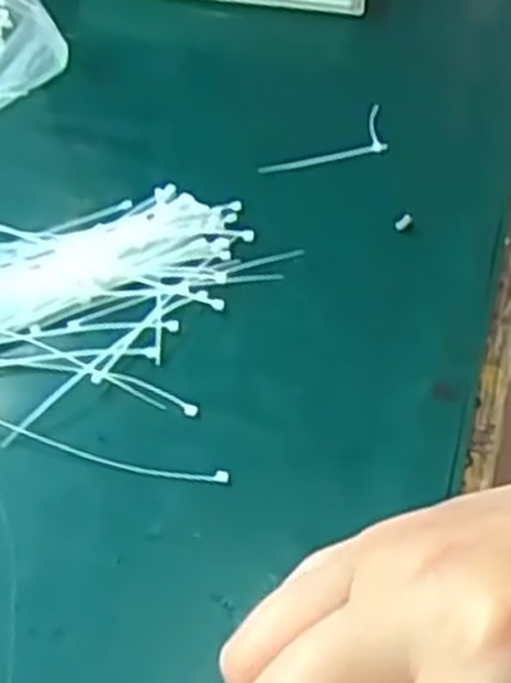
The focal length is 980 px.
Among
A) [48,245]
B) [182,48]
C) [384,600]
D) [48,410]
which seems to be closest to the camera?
[384,600]

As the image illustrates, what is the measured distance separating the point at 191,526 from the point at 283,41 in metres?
0.372

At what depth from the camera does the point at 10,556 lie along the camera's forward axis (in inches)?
14.38

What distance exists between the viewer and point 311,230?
19.25 inches

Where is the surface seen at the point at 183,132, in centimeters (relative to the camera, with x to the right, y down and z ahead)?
(-3.8, -11.3, 54.7)

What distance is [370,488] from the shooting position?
37.8cm

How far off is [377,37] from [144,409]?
0.350 m

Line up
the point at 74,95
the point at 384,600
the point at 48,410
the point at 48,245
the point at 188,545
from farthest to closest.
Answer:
the point at 74,95 → the point at 48,245 → the point at 48,410 → the point at 188,545 → the point at 384,600

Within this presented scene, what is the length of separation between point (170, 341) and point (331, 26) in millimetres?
305

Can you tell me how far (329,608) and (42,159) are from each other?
1.256 feet

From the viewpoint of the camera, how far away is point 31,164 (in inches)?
20.75

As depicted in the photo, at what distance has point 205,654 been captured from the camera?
0.336m

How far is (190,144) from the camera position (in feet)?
1.771

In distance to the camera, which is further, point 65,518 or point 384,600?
point 65,518

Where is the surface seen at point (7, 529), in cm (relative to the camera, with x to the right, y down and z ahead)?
(-9.2, 7.1, 37.4)

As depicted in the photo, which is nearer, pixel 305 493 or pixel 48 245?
pixel 305 493

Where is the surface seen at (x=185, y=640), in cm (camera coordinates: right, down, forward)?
(-2.4, 10.5, 34.0)

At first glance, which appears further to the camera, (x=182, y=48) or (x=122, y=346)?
(x=182, y=48)

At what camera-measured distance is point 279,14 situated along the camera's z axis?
65.0 cm

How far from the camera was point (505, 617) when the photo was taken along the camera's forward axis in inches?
6.63

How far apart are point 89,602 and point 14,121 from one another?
29.2 cm

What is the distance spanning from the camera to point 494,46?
0.667 metres

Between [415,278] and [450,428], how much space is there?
0.097 meters
